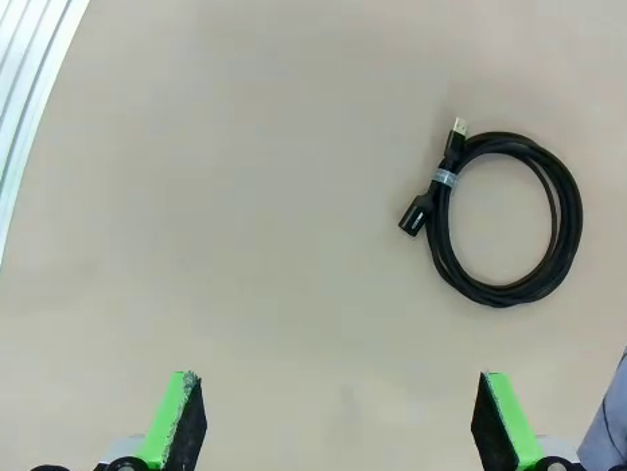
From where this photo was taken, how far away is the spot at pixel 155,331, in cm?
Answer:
38.7 centimeters.
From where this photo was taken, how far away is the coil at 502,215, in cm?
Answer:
39.9 centimeters.
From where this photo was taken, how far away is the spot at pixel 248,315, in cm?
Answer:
39.2 centimeters.
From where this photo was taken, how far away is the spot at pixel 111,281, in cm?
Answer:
38.1 centimeters.
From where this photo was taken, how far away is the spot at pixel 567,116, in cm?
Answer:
39.6 centimeters.
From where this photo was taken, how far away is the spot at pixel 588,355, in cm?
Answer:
41.9 centimeters.
